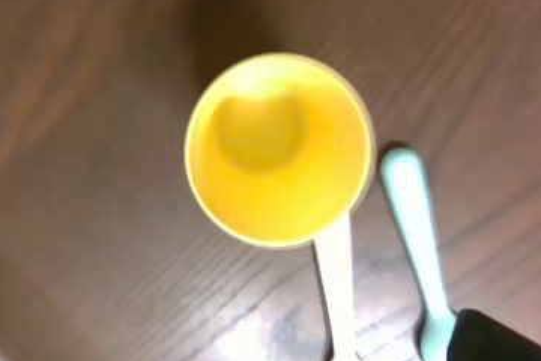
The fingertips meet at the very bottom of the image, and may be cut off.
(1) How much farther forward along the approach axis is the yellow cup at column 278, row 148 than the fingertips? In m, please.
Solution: 0.182 metres
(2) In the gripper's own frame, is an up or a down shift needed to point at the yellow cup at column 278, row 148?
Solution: down
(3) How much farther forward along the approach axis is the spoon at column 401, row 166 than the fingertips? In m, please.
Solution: 0.175 metres
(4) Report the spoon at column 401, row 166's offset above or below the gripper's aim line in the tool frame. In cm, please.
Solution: down 4.1 centimetres
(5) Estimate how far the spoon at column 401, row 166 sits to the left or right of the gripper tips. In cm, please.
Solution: right 10.6 centimetres
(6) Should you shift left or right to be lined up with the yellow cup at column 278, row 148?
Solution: right
